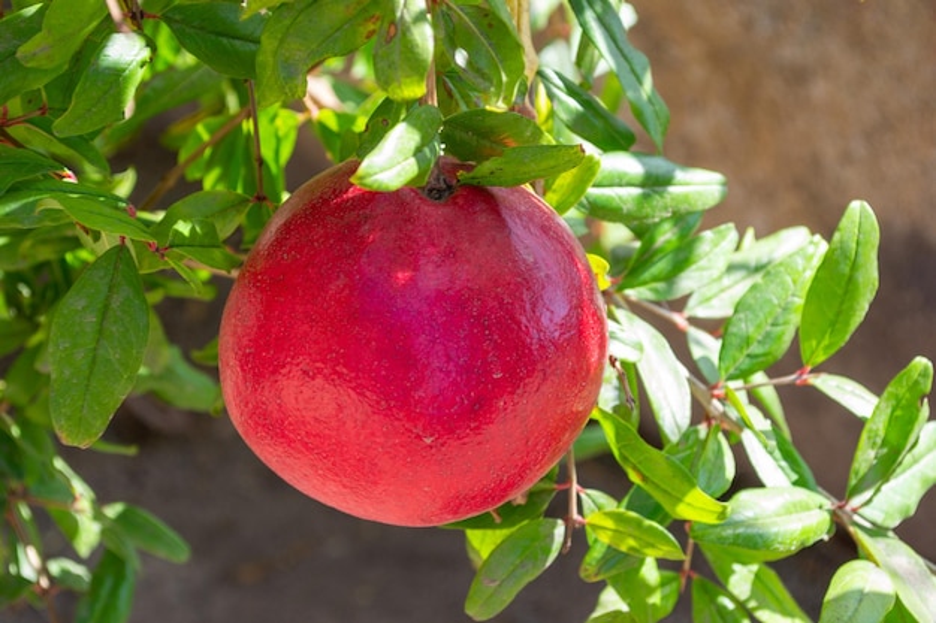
Say the depth of the green leaf at [96, 347].
Answer: 17.3 inches
Give the depth of the red pomegranate at [413, 347] relative to the camera.
Answer: 15.5 inches
The spot at pixel [666, 236] vs the spot at pixel [542, 365]: is the first one nearer the camera? Yes or no?
Answer: No
Give me the depth of the spot at pixel [109, 63].
Answer: 17.1 inches
distance camera the spot at pixel [556, 305]
Answer: 16.1 inches
